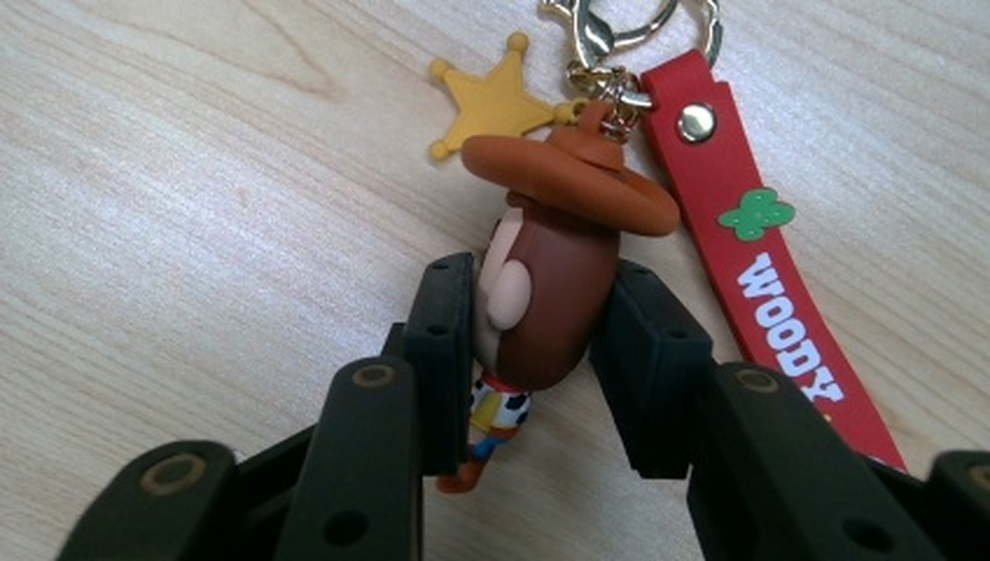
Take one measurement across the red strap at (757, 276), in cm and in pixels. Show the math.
Physical size ≈ 1.7 cm
Edge pixels: (717, 296), (793, 260)
Apparent size = sqrt((793 - 717)^2 + (296 - 260)^2) = 84 px
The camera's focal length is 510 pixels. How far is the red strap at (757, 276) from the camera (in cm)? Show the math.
Depth = focal length * physical size / apparent size = 510 * 1.7 / 84 = 10.3 cm
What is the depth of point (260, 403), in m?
0.112
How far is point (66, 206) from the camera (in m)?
0.107
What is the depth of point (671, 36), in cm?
10.3
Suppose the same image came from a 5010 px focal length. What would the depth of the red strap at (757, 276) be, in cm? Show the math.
Depth = focal length * physical size / apparent size = 5010 * 1.7 / 84 = 101.4 cm
